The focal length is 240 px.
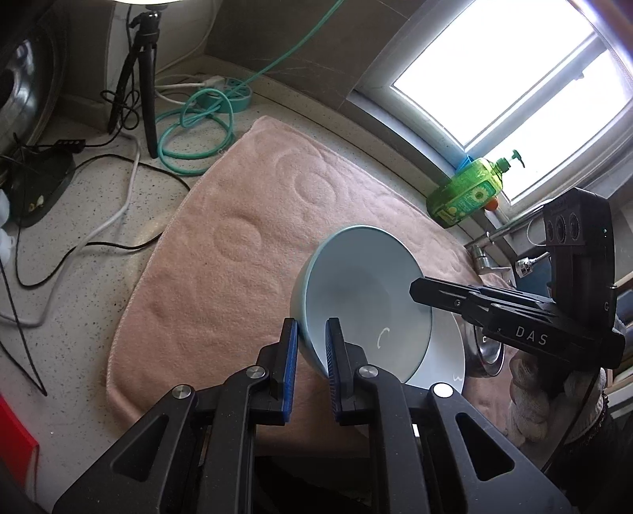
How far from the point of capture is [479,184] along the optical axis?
42.4 centimetres

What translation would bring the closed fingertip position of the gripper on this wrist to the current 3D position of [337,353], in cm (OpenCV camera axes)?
(1.0, 0.1, -4.0)

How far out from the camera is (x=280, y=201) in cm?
29.8

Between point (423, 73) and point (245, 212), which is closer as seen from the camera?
point (245, 212)

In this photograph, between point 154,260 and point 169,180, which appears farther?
point 169,180

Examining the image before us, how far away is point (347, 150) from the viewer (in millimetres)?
498

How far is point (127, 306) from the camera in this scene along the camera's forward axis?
166 mm

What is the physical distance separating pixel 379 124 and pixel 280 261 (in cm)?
42.0

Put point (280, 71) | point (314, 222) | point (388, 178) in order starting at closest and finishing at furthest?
point (314, 222)
point (280, 71)
point (388, 178)

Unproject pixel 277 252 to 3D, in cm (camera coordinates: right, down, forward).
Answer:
(-3.9, -1.1, 26.9)

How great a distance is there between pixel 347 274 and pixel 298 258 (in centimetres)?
11.5

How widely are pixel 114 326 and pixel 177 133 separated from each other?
300mm

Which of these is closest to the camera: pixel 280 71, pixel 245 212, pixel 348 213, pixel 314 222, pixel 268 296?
pixel 268 296

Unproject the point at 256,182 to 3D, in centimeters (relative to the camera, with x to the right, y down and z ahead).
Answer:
(-7.0, -10.1, 29.2)

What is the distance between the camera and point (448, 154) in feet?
1.912

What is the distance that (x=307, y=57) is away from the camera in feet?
1.217

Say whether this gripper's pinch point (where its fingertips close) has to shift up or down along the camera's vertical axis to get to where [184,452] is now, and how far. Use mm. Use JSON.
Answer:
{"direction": "down", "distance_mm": 19}

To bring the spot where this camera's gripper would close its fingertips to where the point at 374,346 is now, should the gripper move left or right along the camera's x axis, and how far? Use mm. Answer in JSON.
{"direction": "right", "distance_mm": 47}

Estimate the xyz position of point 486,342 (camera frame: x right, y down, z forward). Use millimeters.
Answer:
(290, 133, 312)

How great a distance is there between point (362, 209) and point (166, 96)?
43.7 centimetres

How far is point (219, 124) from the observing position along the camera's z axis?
354mm

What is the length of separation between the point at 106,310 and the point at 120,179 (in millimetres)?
176

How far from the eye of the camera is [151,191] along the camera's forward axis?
25.4cm

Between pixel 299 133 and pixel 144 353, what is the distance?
395mm

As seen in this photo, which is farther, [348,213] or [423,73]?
[423,73]

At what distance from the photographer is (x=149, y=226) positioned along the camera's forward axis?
0.238 meters

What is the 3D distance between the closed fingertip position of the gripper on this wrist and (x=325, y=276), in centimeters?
4.0
